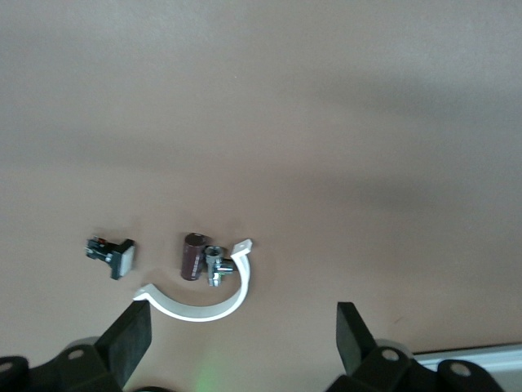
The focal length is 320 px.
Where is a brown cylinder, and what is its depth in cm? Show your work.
Location: (192, 255)
Opposite edges: (191, 280), (196, 232)
Apparent size = sqrt((196 - 191)^2 + (280 - 232)^2) = 48 px
Real size: about 6.7 cm
Distance = focal length * real size / apparent size = 320 * 6.7 / 48 = 44.7 cm
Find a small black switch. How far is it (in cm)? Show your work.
Location: (114, 253)
Opposite edges: (86, 256), (133, 260)
Apparent size = sqrt((133 - 86)^2 + (260 - 256)^2) = 47 px
Real size: about 6.4 cm
Distance = focal length * real size / apparent size = 320 * 6.4 / 47 = 43.6 cm
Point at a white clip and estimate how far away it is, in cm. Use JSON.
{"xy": [202, 314], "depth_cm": 48.4}
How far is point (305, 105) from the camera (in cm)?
35.5
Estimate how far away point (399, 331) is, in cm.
50.0
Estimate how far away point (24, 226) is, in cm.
44.3
